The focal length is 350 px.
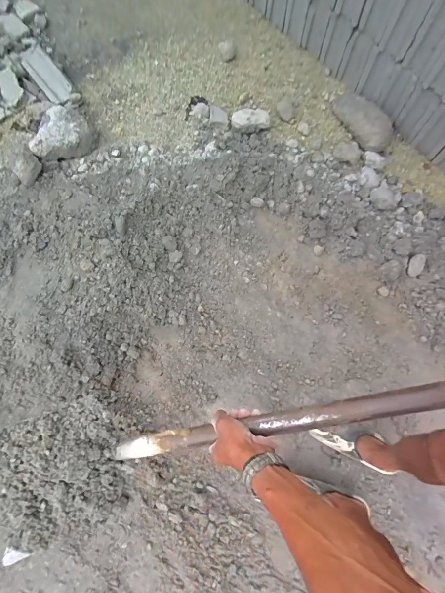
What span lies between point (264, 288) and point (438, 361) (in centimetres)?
58.7

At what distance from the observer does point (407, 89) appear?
1.168 metres

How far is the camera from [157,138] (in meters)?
1.276

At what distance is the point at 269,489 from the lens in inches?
15.87

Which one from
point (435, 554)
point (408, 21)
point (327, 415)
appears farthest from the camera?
point (408, 21)

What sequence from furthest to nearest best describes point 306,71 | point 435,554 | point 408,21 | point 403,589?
point 306,71, point 408,21, point 435,554, point 403,589

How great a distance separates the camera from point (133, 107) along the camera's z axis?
132.7 centimetres

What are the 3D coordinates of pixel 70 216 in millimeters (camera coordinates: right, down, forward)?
(-506, -268, 1156)

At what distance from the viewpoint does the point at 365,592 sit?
0.275 metres

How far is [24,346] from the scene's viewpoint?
1.033 meters

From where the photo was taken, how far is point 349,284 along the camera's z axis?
1.153 metres

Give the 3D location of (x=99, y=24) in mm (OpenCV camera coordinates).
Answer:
(-503, -1106, 1424)

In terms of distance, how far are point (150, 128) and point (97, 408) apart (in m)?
1.061

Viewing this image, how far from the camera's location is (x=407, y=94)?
1179 millimetres

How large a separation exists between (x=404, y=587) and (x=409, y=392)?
0.235m

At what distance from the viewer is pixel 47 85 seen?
4.346 feet

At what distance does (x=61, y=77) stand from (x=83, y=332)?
996 millimetres

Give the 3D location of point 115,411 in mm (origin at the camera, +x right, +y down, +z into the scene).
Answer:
(-311, 335, 1007)

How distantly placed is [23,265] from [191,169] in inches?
25.37

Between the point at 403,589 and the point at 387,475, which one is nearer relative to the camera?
the point at 403,589

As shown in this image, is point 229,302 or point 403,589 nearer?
point 403,589

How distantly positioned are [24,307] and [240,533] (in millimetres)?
901

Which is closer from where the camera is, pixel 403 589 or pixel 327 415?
pixel 403 589
